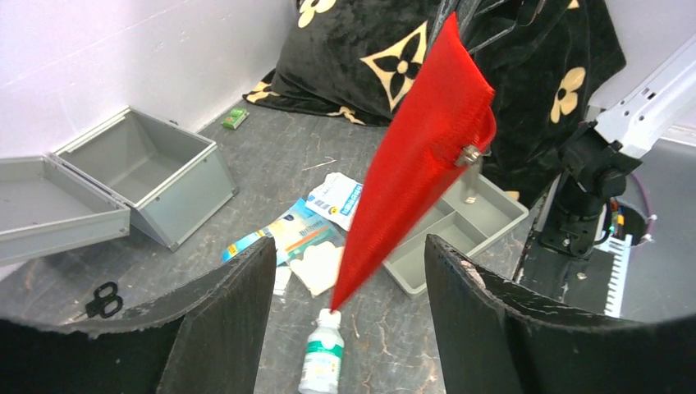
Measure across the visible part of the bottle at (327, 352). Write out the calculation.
Real size: about 4.1 cm
Edge pixels: (307, 350), (341, 354)
Size in the image = sqrt((341 - 307)^2 + (354 - 350)^2) = 34 px
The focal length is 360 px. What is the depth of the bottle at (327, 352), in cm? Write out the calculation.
Depth = focal length * real size / size in the image = 360 * 4.1 / 34 = 43.4 cm
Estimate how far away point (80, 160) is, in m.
0.64
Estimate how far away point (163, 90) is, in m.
0.73
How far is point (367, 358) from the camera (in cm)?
45.3
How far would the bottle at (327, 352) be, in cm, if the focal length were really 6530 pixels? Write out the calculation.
Depth = focal length * real size / size in the image = 6530 * 4.1 / 34 = 787.4 cm
